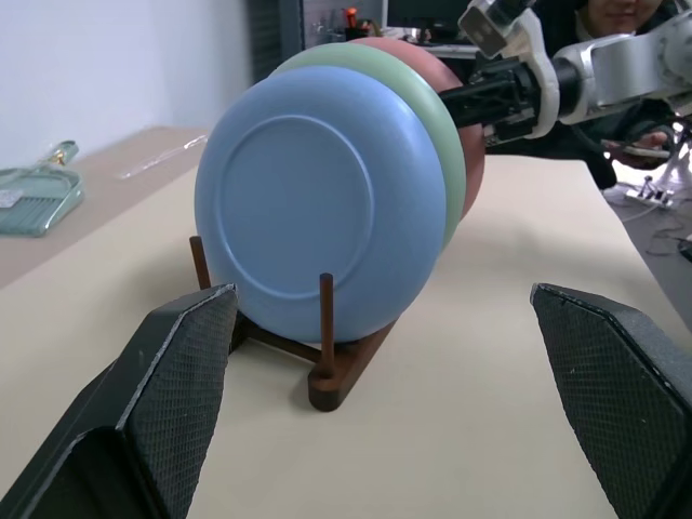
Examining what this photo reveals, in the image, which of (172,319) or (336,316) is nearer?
(172,319)

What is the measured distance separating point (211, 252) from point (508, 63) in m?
0.261

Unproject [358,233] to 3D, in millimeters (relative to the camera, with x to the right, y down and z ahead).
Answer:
(7, -17, 249)

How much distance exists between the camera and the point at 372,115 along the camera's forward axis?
241mm

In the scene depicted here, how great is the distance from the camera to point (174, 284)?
1.234 ft

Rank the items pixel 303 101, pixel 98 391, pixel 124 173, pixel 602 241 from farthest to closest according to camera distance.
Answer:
1. pixel 124 173
2. pixel 602 241
3. pixel 303 101
4. pixel 98 391

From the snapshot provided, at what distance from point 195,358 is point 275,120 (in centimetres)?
19.8

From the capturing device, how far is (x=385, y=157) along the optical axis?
24.0cm

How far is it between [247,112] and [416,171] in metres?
0.108

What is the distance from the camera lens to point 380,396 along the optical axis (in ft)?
0.906

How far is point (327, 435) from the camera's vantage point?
0.824ft

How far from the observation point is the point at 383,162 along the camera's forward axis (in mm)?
240

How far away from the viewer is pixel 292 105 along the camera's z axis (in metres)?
0.246

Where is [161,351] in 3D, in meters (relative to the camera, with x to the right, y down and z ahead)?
(-0.029, 0.014, 0.066)

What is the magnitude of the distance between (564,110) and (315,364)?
0.276 meters

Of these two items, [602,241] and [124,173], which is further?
[124,173]

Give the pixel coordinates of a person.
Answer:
(633, 16)

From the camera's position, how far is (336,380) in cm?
26.8
